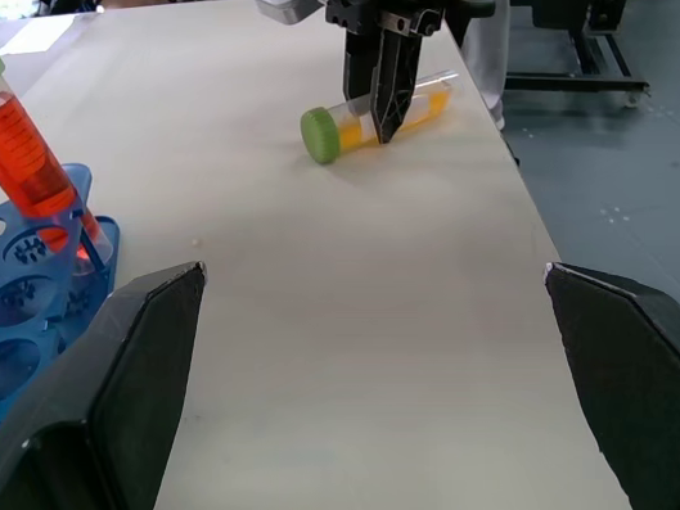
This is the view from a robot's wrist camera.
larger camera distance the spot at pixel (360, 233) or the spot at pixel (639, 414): the spot at pixel (360, 233)
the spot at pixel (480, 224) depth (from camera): 29.9 centimeters
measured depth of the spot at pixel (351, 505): 18.8 centimeters
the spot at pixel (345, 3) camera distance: 28.1 centimeters
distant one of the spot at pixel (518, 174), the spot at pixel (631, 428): the spot at pixel (518, 174)
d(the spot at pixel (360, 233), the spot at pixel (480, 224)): 7.0 centimeters
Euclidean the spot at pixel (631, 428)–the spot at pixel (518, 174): 27.9 centimeters
